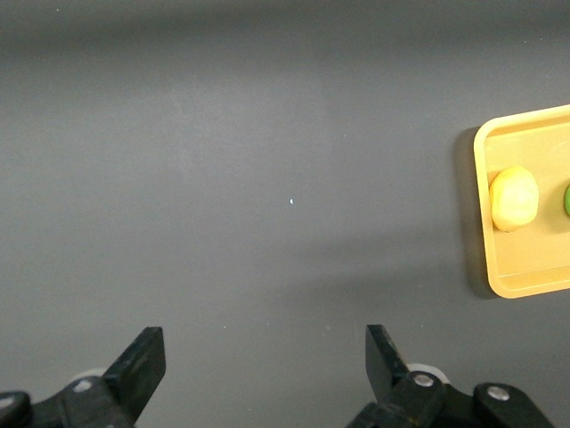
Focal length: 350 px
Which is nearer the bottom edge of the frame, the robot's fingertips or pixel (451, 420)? Pixel (451, 420) is nearer the bottom of the frame than the robot's fingertips.
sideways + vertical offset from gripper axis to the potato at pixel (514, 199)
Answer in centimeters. It's 31.2 cm right and 6.1 cm up in the gripper's frame.
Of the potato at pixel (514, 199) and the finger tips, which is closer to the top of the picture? The potato at pixel (514, 199) is closer to the top edge than the finger tips.
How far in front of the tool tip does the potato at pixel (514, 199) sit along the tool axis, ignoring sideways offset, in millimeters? About 300 mm.
